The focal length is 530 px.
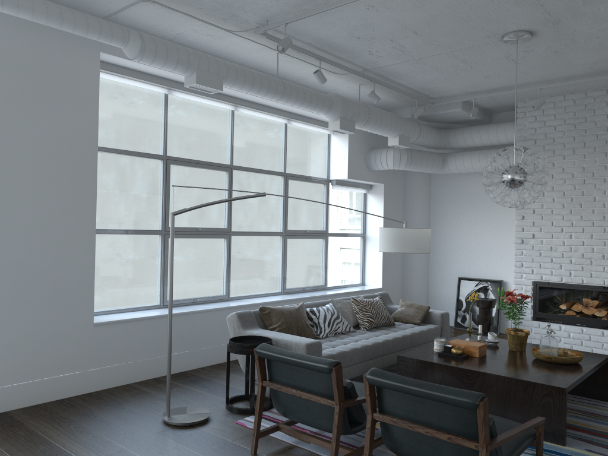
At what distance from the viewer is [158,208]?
67.2 ft

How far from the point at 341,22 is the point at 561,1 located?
1.73m

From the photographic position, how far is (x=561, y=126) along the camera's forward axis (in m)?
6.62

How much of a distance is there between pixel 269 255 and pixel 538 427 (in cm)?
2179

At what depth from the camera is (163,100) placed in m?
16.2

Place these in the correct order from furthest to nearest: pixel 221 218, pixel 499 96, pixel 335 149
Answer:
pixel 221 218
pixel 335 149
pixel 499 96

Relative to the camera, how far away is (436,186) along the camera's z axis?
8387mm

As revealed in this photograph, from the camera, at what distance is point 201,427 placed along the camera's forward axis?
3.77 metres

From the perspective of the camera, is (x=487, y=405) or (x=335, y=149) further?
(x=335, y=149)

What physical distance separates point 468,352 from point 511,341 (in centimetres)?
52

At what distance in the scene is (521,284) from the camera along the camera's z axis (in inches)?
272

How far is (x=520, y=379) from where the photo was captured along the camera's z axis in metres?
3.75

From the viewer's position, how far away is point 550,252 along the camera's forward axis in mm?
6683

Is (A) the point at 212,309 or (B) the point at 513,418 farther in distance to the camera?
(A) the point at 212,309

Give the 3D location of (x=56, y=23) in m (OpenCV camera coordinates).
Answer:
(-1.71, -1.41, 3.64)

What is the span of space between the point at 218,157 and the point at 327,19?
64.1 ft

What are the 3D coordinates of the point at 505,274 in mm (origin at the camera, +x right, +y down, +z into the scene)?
(2926, 668, 7643)

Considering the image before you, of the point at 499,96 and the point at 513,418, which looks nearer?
the point at 513,418

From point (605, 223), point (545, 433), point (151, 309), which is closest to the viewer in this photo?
point (545, 433)

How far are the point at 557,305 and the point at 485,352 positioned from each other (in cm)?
272

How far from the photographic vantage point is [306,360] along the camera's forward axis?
3.06 meters

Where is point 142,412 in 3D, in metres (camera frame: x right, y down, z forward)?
(-1.24, 1.42, 4.06)

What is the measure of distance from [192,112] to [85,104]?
60.9ft
